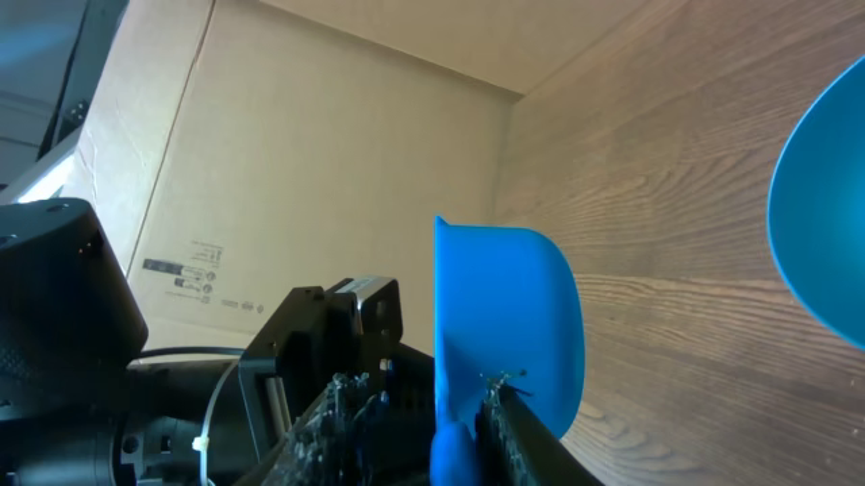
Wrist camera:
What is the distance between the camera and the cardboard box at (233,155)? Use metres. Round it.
0.77 metres
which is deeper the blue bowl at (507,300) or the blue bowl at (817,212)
the blue bowl at (817,212)
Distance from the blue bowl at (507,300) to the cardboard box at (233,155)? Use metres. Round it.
0.76 metres
